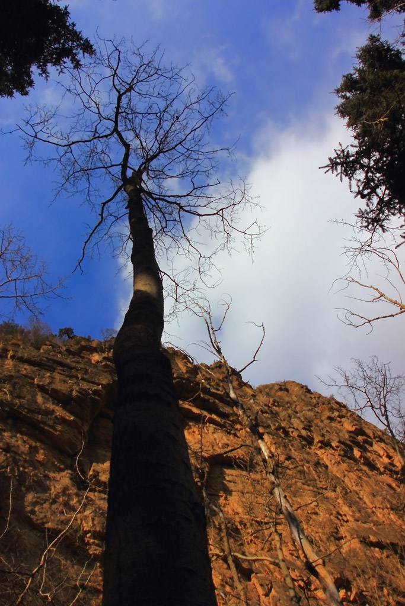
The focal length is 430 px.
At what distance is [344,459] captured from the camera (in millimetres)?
12492

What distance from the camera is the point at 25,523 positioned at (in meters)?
6.01

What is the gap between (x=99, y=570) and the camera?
19.5ft

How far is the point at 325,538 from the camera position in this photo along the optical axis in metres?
9.05

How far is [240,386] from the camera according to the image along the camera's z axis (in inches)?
585

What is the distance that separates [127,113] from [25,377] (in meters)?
5.33

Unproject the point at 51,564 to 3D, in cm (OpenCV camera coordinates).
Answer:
(-196, 342, 557)

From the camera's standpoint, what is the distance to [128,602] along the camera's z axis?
47.3 inches

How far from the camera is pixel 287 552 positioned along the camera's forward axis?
8.15m

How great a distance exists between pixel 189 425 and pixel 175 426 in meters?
9.10

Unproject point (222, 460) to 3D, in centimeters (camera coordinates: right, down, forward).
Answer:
(47, 369, 997)

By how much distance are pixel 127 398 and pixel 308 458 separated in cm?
1097

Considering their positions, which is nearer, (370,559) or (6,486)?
(6,486)

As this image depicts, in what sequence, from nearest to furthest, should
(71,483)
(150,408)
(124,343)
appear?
(150,408)
(124,343)
(71,483)

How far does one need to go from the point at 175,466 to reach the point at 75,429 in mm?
6940

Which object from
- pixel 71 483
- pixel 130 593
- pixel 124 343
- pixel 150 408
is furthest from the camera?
pixel 71 483

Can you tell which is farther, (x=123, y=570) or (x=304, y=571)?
(x=304, y=571)

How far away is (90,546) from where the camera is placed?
6266 mm

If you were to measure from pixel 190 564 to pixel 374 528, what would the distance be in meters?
10.5

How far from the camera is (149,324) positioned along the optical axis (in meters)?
2.74

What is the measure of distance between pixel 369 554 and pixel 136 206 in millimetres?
8658

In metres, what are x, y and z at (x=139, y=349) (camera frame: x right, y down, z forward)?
(-0.35, 0.26, 2.39)

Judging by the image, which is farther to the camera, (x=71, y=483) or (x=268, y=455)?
(x=71, y=483)
